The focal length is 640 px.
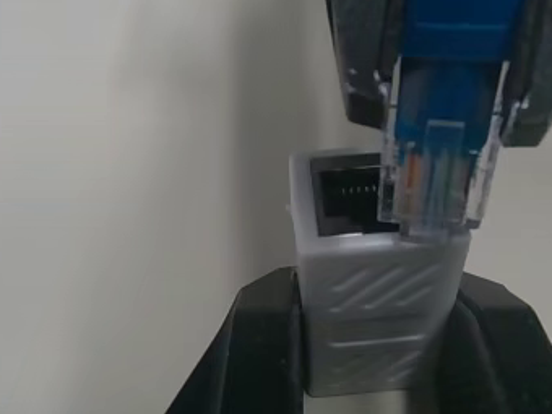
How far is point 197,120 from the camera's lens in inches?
5.37

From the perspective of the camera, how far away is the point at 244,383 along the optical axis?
0.218ft

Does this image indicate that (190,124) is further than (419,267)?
Yes

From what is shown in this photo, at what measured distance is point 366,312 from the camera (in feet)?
0.256

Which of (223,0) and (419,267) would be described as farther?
(223,0)

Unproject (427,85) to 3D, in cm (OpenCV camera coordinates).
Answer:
(1.5, -1.2, 6.2)

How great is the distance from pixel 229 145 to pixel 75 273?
4.1 centimetres

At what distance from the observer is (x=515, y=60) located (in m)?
0.059

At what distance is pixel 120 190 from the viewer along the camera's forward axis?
0.122 m

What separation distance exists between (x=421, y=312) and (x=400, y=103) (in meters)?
0.028

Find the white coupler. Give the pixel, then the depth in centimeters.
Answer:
[375,297], 7.6 centimeters

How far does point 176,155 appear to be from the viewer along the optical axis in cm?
12.9

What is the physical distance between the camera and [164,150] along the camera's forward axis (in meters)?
0.130

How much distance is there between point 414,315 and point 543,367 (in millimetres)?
17

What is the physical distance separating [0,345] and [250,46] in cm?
8.9

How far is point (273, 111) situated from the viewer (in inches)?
5.45

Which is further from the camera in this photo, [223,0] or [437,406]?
[223,0]

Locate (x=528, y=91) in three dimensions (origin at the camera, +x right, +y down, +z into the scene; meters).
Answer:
(0.024, -0.011, 0.061)
